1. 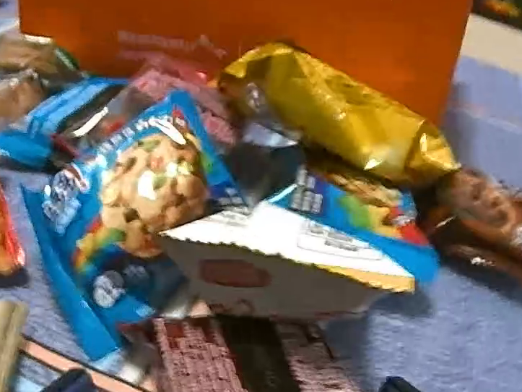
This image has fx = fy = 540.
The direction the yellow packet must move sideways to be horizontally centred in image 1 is left.
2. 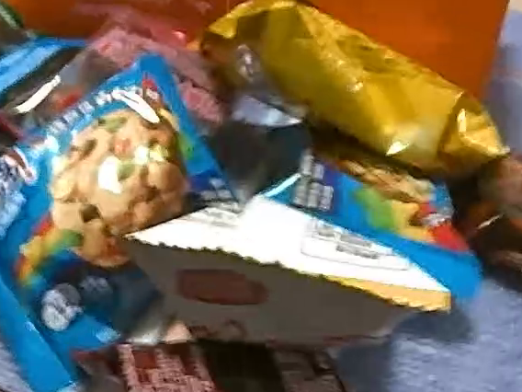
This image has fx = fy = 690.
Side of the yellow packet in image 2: right.
